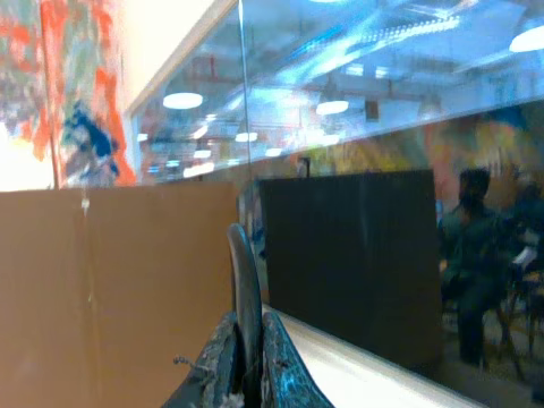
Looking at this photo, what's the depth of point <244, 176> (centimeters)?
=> 116.1 centimeters
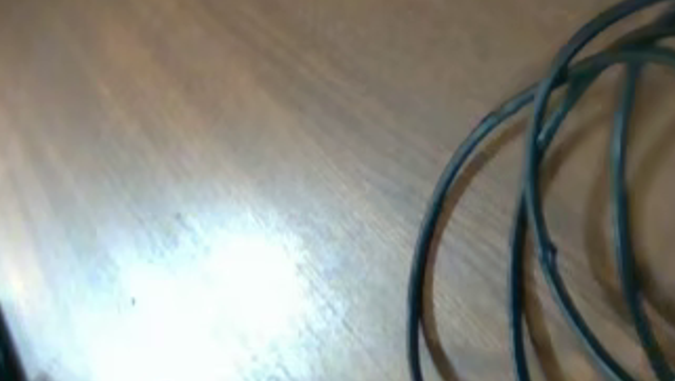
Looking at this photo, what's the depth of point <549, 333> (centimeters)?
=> 27.3 centimeters
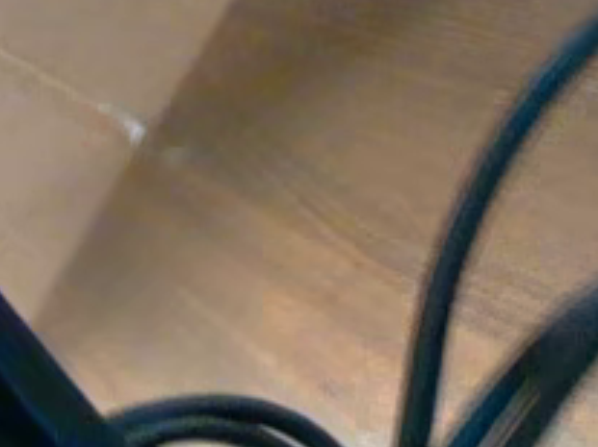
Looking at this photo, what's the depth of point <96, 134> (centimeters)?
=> 100.7 centimeters
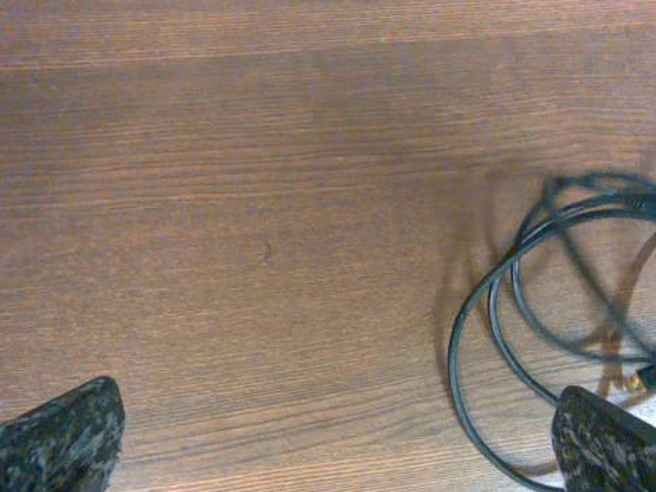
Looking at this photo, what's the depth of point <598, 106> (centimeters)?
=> 32.5 centimeters
